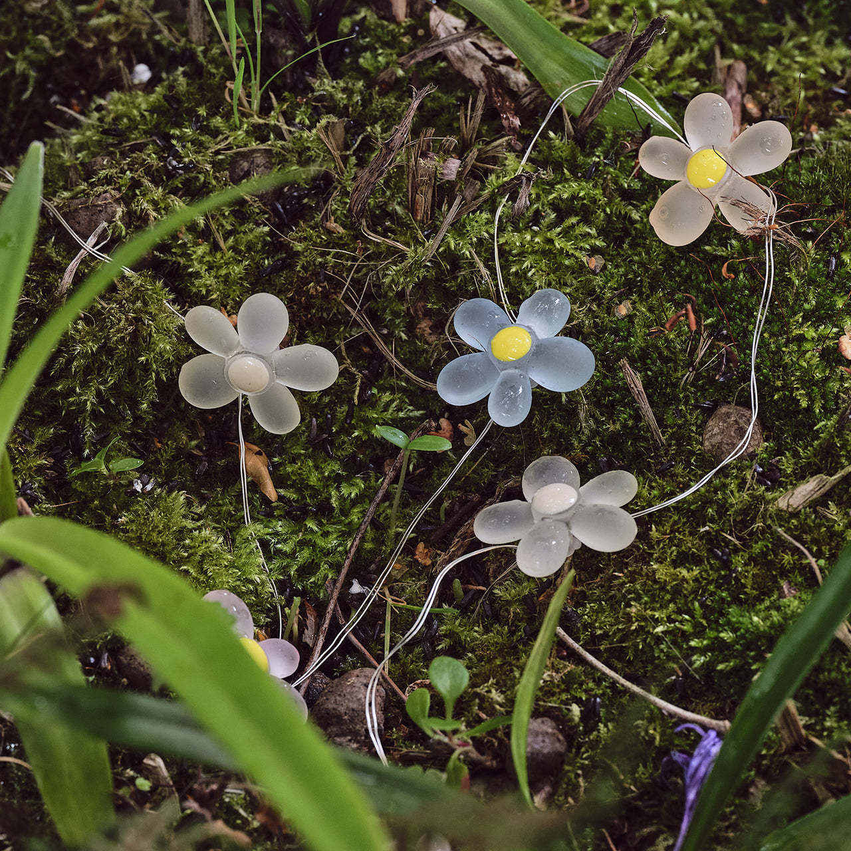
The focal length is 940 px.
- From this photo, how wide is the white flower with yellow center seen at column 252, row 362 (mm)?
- 32 mm
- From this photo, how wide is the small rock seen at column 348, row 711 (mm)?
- 15 mm
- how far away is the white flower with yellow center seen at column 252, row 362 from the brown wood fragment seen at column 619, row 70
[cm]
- 10.2 cm
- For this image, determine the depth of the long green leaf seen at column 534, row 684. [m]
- 0.168 m
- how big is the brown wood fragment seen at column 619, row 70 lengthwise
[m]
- 0.031 m
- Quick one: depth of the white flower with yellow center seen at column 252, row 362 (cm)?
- 19.9 cm
